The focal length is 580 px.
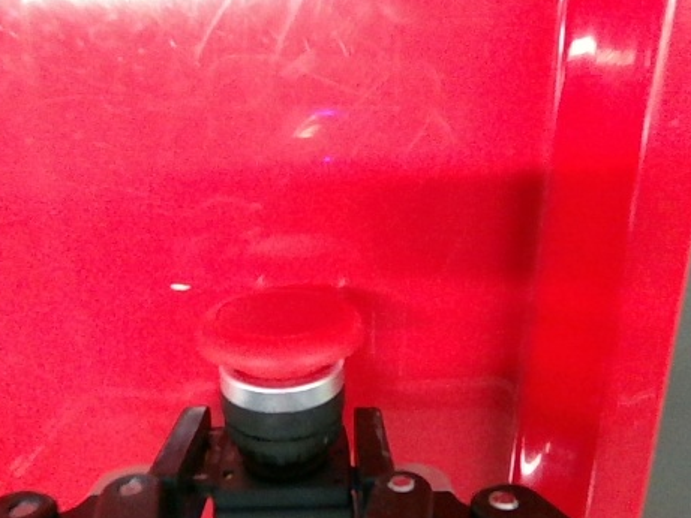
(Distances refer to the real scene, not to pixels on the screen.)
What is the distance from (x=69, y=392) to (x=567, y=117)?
16.0 centimetres

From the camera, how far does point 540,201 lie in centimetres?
15.6

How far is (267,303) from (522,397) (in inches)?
3.21

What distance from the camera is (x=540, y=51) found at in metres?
0.144

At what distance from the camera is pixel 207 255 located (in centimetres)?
15.9

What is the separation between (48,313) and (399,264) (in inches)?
4.00

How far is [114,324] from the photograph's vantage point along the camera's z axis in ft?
0.542

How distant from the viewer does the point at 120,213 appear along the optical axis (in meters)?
0.156

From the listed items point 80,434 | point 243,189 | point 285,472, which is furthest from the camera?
point 80,434

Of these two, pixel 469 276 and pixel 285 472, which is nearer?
pixel 285 472

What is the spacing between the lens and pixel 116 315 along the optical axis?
164mm

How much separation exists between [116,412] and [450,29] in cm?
14.4

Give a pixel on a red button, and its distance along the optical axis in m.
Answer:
(282, 381), 0.130 m

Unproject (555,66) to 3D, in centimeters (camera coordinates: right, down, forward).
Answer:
(5.2, -4.8, 14.6)

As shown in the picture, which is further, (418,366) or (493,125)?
(418,366)

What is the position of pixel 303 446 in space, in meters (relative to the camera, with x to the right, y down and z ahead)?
(-0.010, 0.042, 0.132)

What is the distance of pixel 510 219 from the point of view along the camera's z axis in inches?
6.20

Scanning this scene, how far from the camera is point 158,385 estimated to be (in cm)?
17.1
